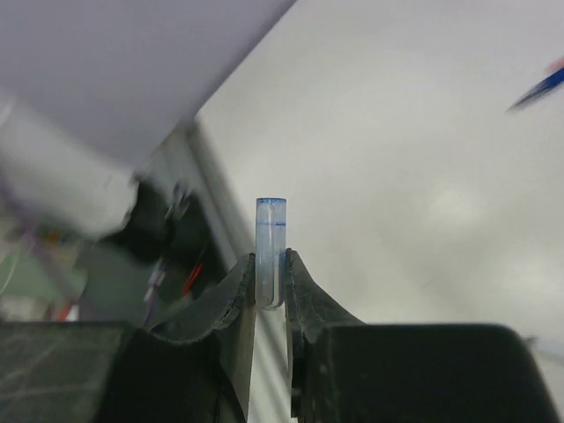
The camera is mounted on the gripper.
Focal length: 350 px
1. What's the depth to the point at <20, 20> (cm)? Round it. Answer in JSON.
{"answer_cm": 48}
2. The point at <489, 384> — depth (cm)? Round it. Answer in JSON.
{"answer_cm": 3}
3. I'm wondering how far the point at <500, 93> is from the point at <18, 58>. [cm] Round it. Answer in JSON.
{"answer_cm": 63}
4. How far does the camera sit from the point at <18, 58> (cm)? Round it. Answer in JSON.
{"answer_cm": 51}
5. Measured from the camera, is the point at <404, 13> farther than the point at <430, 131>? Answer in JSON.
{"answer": true}
